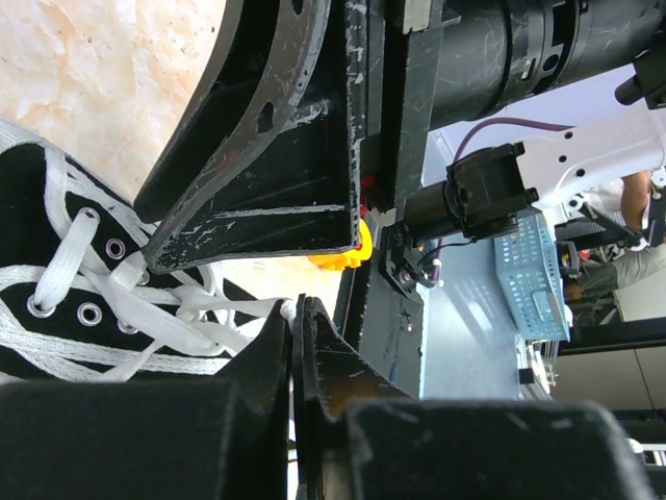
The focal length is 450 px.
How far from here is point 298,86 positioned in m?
0.12

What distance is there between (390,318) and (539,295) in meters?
0.46

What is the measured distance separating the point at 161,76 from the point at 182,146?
143mm

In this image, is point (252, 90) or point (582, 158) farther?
point (582, 158)

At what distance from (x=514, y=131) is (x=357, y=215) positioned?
2.292 feet

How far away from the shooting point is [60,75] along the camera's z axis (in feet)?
0.72

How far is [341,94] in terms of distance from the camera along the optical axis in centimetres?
12.3

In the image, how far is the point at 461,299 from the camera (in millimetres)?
660

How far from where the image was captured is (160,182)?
17.5 cm

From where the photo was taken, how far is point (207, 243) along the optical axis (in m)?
0.17

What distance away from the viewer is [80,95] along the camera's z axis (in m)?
0.23

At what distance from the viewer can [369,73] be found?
0.12 meters

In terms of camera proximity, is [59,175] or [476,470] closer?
[476,470]

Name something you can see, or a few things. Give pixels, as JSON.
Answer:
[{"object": "white lace strand", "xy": [253, 308]}]

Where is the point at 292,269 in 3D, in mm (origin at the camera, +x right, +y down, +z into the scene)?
(-32, 15, 350)

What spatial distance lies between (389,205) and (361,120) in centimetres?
4.3

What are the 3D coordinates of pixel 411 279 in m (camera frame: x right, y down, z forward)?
(0.087, 0.033, 0.515)
